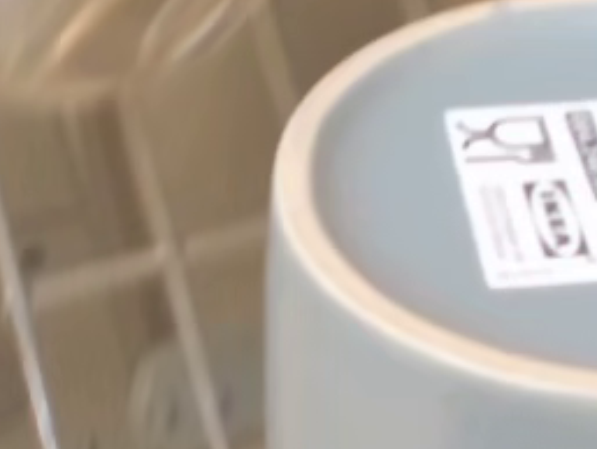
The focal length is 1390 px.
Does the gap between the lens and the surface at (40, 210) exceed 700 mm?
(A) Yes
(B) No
(B)
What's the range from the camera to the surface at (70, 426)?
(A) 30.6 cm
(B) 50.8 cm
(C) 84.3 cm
(B)
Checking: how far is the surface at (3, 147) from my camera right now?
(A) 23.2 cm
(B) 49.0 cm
(B)
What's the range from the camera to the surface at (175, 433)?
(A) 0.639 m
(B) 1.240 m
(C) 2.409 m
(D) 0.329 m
(D)
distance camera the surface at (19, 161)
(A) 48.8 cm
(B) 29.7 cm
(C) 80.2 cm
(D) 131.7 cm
(A)
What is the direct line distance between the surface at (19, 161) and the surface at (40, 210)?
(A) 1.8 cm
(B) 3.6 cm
(A)
